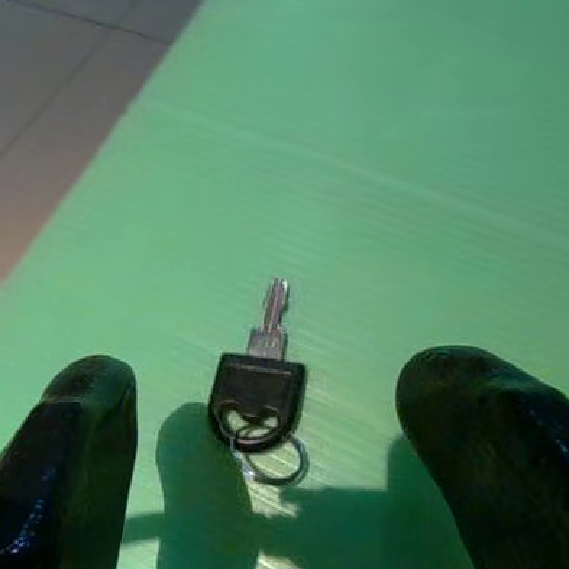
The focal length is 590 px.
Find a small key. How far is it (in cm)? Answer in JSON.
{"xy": [256, 391], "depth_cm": 12.3}
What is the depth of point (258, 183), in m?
0.15
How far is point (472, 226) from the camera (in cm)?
13.7
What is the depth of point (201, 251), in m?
0.14
